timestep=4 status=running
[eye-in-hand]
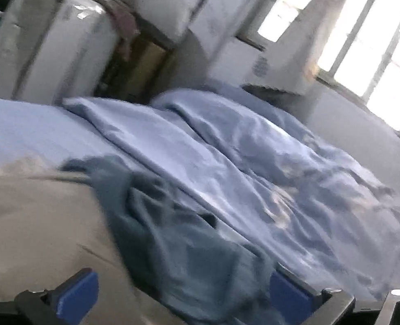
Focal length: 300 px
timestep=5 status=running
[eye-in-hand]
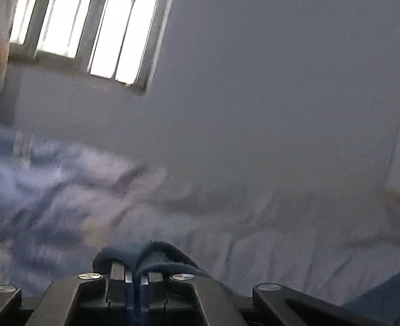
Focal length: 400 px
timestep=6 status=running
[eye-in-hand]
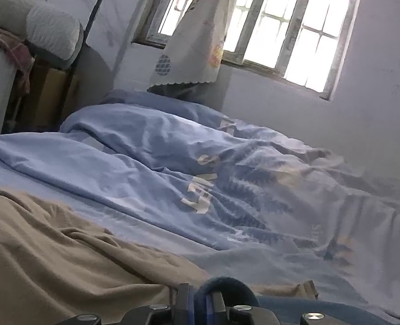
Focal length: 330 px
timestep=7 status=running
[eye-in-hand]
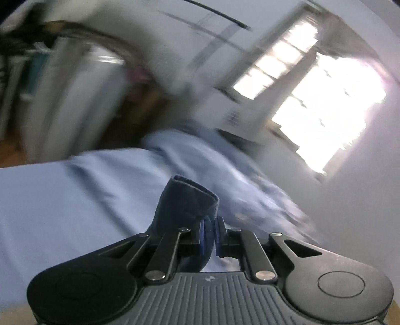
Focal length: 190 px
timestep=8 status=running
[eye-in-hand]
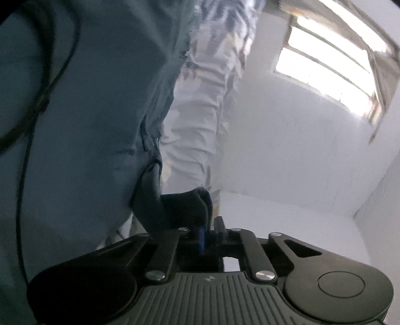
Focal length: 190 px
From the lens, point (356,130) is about 129.1 cm away.
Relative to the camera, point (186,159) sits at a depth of 89.3 cm.
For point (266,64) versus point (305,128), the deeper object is point (305,128).
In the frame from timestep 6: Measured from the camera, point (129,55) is 147.6 cm away.
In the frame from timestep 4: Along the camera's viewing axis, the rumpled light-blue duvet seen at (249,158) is 88.6 cm out.
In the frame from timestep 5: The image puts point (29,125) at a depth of 124.7 cm.
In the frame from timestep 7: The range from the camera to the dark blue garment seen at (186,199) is 12.6 cm.
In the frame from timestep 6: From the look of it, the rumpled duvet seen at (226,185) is 87.3 cm from the camera.
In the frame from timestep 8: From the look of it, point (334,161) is 151.2 cm from the camera.
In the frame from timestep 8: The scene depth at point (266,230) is 151.7 cm.
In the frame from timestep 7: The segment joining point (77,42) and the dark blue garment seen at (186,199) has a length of 76.3 cm.
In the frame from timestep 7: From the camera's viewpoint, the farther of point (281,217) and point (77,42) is point (281,217).
